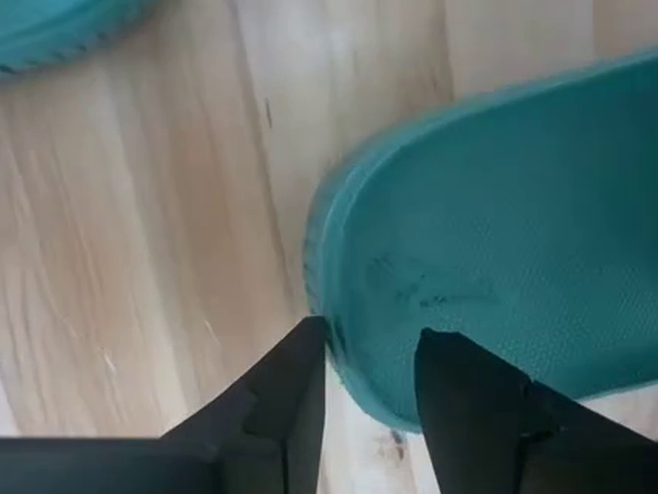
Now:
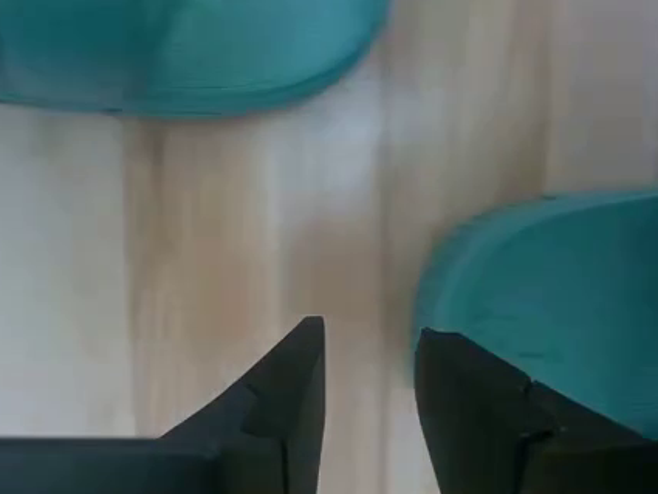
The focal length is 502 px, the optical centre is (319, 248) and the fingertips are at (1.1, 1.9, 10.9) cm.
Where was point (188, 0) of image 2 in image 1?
out of view
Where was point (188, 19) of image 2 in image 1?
out of view
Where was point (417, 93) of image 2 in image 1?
out of view
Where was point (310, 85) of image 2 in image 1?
[104, 6]
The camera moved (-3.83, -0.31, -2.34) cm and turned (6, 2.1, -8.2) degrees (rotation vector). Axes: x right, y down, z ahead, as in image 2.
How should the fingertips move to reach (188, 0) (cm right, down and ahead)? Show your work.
In image 1: out of view, so can't triangulate
Estimated depth: about 10.3 cm
Right of the camera = (x - centre x) * depth / focal length = (188 - 319) * 10.3 / 502 = -2.7 cm
Down from the camera = (y - centre y) * depth / focal length = (0 - 248) * 10.3 / 502 = -5.1 cm
From the fingertips = (right, down, depth) - fingertips = (-2.7, -5.1, 10.3) - (1.1, 1.9, 10.9) = (-3.8, -7.0, -0.6) cm
Is that point where the fingertips would close? no
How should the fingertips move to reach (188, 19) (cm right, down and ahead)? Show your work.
In image 1: out of view, so can't triangulate
Estimated depth: about 10.5 cm
Right of the camera = (x - centre x) * depth / focal length = (188 - 319) * 10.5 / 502 = -2.7 cm
Down from the camera = (y - centre y) * depth / focal length = (19 - 248) * 10.5 / 502 = -4.8 cm
From the fingertips = (right, down, depth) - fingertips = (-2.7, -4.8, 10.5) - (1.1, 1.9, 10.9) = (-3.8, -6.7, -0.4) cm
Is that point where the fingertips would close? no
